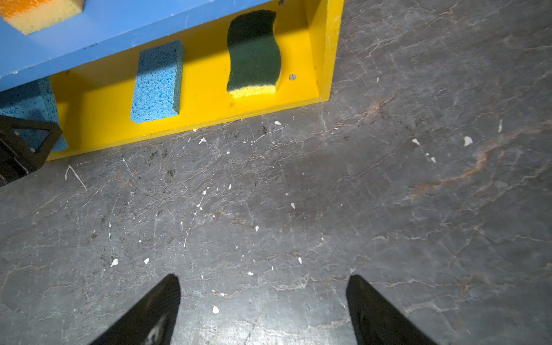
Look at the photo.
Query: In the picture, would the blue board at pixel column 113, row 25 be moved right or left to get to the green sponge at pixel column 256, row 58?
Result: Right.
Query: In the picture, would the light blue sponge at pixel column 156, row 98 be moved right or left to get to the green sponge at pixel column 256, row 58?
Result: Right.
Query: Looking at the blue board at pixel column 113, row 25, would the green sponge at pixel column 256, row 58 have to come closer to the camera or go farther from it to end up there?
Result: Closer.
Query: which direction in depth does the blue board at pixel column 113, row 25 travel to get to the light blue sponge at pixel column 156, row 98: farther from the camera or closer to it?
Result: Farther.
